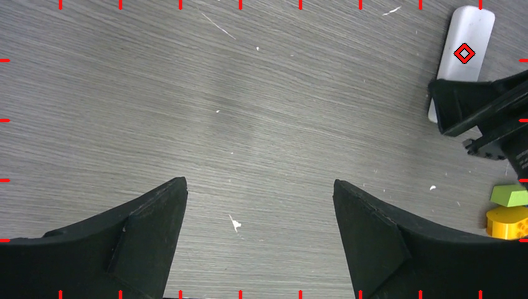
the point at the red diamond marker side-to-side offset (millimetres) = 238 to the right
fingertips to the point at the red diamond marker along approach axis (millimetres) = 204
